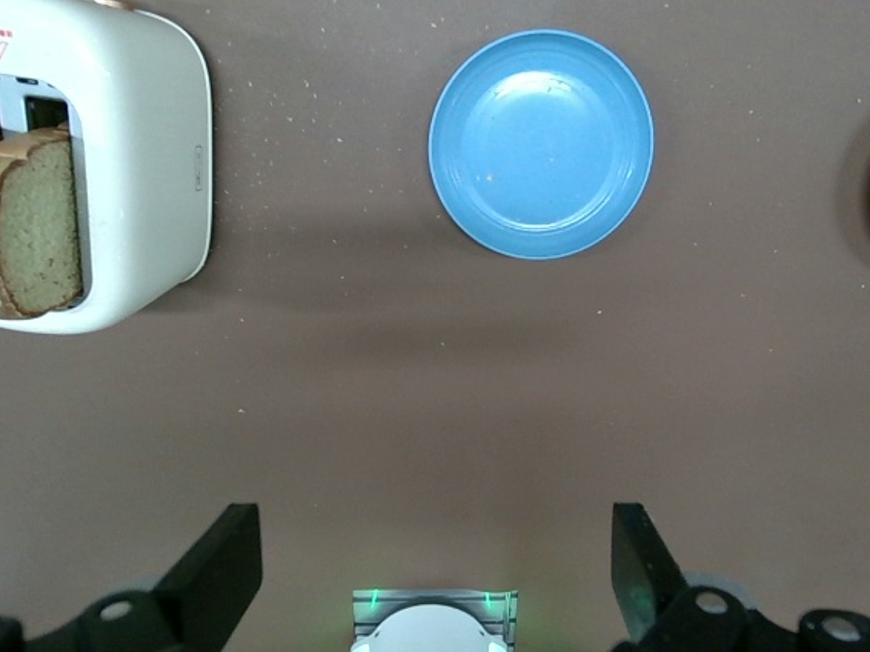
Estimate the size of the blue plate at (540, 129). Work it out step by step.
True size ≈ 19.7 cm
Opposite edges: (541, 31), (541, 259)
Size in pixels = 259 - 31 = 228 px
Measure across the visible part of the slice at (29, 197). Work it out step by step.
True size ≈ 11.0 cm
Opposite edges: (29, 133), (29, 317)
Size in pixels = 317 - 133 = 184 px
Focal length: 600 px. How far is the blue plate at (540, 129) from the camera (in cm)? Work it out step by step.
Distance from the camera = focal length · true size / size in pixels = 600 · 19.7 / 228 = 51.8 cm
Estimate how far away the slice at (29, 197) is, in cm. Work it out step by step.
Distance from the camera = focal length · true size / size in pixels = 600 · 11.0 / 184 = 35.9 cm
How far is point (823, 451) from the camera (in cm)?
66.8
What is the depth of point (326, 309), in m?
0.585
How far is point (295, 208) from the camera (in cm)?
55.2
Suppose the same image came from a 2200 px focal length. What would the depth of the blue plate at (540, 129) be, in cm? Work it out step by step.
Distance from the camera = focal length · true size / size in pixels = 2200 · 19.7 / 228 = 190.1 cm
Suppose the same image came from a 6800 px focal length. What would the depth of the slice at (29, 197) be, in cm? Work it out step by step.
Distance from the camera = focal length · true size / size in pixels = 6800 · 11.0 / 184 = 406.5 cm
